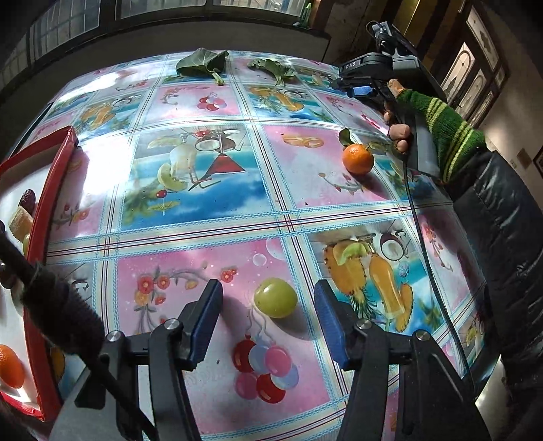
Which one is closer to the lens, the spot at column 270, row 335 or the spot at column 293, row 216, in this image? Tell me briefly.
Answer: Should be the spot at column 270, row 335.
Is the distance from the camera to the spot at column 440, row 153 greater than the distance to the spot at column 332, row 302?
Answer: Yes
How far is the spot at column 301, row 75 from me, looking through this camera? Tell me briefly.
Answer: The camera is 39.4 cm from the spot at column 301, row 75.
How far would I have to move to get from the spot at column 440, row 153 to the spot at column 270, row 83 in a straight line? Tell me briefly.
Answer: I'd say 31.6 cm.
Work out how much farther the spot at column 270, row 83 lies from the camera than the spot at column 176, row 200 does. Tell me briefly.
Answer: 16.9 cm.
How far apart are the spot at column 301, row 75 and the spot at column 293, row 216 in real space, point to point? Tell me briefly.
Answer: The distance is about 42.3 cm.
need distance the spot at column 176, row 200 to the spot at column 332, row 302
Tell me briefly.
Answer: Looks like 13.6 cm.
